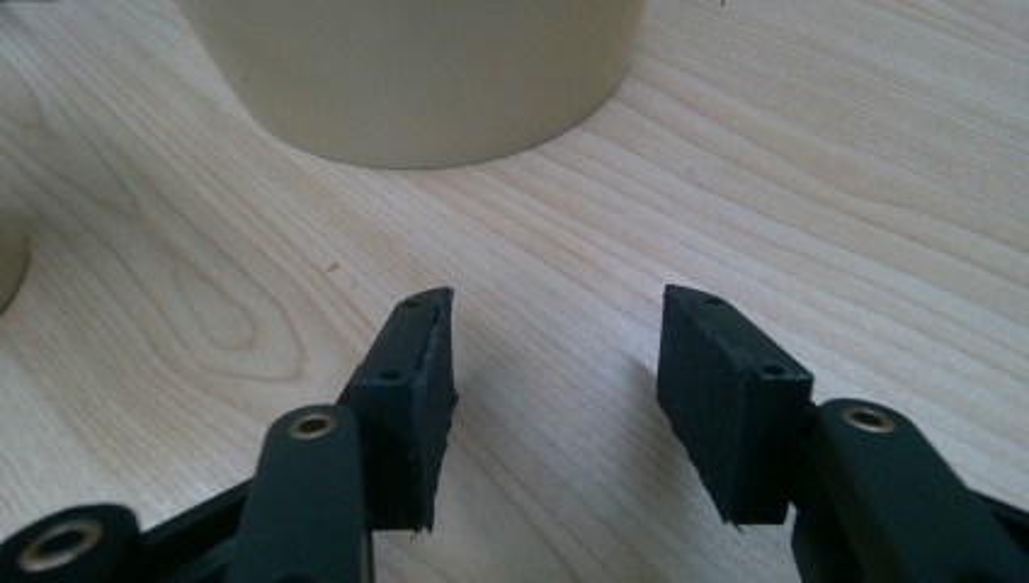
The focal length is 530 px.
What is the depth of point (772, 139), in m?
0.149
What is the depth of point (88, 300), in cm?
12.2
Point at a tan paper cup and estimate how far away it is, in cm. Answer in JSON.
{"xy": [394, 83], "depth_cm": 11.9}
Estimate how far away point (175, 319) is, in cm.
11.9
